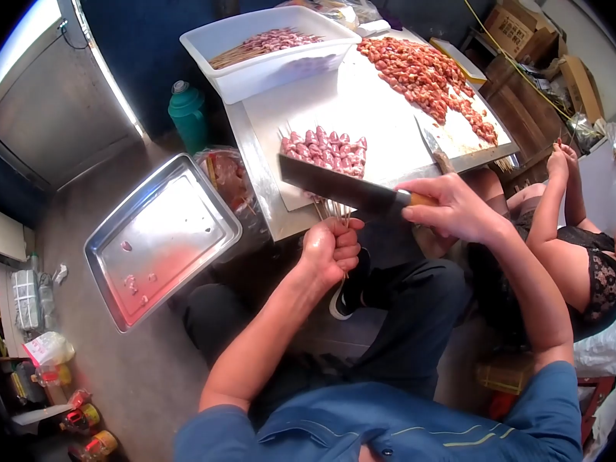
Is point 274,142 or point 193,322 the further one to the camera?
point 274,142

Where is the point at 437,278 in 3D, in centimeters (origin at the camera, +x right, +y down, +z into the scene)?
(24.0, 8.7, 38.5)

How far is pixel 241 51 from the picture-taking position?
472mm

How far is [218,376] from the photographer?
257 mm

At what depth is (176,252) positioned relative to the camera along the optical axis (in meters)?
0.568

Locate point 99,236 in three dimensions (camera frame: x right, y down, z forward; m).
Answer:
(-0.649, 0.011, 0.520)

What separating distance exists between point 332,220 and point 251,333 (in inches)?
7.69

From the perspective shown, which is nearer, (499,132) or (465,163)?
(465,163)

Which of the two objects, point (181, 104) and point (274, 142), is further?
point (181, 104)

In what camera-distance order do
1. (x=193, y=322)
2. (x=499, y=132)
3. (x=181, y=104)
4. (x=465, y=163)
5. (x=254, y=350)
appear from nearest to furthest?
(x=254, y=350), (x=193, y=322), (x=465, y=163), (x=499, y=132), (x=181, y=104)

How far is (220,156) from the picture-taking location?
61.0cm

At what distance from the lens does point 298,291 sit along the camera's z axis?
0.300 meters

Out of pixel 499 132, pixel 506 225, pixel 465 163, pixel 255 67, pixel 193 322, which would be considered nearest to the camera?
pixel 506 225

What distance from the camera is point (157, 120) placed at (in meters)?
0.858

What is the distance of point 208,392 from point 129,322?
42.7 centimetres

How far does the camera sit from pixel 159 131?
909 mm

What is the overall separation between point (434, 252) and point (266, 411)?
2.739 ft

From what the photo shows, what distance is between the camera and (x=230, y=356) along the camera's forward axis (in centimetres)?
27.2

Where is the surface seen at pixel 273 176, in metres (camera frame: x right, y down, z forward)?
(-0.058, -0.091, 0.388)

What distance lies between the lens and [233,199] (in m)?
0.634

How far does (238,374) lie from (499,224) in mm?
368

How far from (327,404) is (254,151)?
42.6 cm

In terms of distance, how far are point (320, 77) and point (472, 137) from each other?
1.424ft
